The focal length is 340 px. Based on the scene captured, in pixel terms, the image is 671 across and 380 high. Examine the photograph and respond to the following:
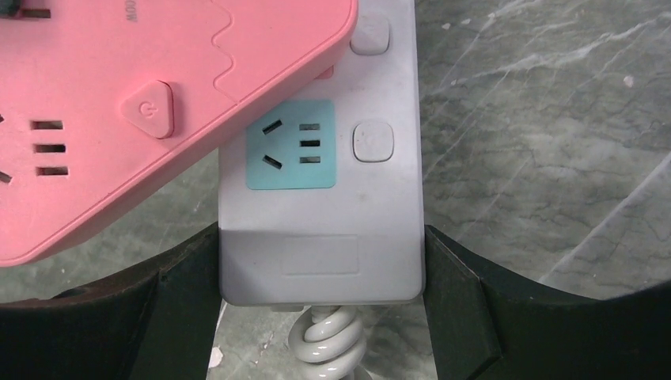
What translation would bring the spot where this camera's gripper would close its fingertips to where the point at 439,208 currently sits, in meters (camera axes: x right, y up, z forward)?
(0.057, 0.008, 0.030)

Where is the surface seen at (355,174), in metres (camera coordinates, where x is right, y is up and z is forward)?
(0.005, 0.005, 0.123)

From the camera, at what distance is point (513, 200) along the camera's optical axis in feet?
0.55

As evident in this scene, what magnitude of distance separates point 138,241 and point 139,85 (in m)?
0.19

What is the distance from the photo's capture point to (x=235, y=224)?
0.400ft

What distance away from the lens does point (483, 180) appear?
0.17m

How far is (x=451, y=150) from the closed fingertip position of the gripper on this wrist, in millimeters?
82

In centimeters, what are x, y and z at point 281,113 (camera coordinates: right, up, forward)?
(-2.2, 2.7, 12.4)

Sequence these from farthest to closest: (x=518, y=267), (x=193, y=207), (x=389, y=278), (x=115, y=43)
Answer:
(x=193, y=207) → (x=518, y=267) → (x=389, y=278) → (x=115, y=43)

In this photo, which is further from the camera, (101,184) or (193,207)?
(193,207)

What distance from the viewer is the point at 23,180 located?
92 millimetres

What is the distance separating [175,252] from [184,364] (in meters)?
0.03

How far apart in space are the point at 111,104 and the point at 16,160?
1.14 inches

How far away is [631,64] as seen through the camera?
0.16 m

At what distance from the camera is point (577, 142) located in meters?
0.16

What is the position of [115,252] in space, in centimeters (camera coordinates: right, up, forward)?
(-16.7, -4.7, 25.0)

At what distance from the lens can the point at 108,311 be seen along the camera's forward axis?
68 mm

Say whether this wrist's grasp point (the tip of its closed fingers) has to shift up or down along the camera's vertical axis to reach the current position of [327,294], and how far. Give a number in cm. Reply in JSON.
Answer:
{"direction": "down", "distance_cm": 1.8}

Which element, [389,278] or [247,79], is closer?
[247,79]

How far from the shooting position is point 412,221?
0.13m

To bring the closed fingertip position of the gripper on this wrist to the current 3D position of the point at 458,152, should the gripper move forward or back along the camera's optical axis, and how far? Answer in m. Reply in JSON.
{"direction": "forward", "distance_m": 0.032}

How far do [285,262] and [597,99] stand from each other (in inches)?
6.48

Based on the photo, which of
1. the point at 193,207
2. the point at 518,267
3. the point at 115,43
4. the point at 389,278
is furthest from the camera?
the point at 193,207

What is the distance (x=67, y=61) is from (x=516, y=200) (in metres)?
0.18

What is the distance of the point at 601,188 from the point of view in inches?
6.17

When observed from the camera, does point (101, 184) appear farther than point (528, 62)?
No

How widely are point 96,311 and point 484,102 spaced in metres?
0.18
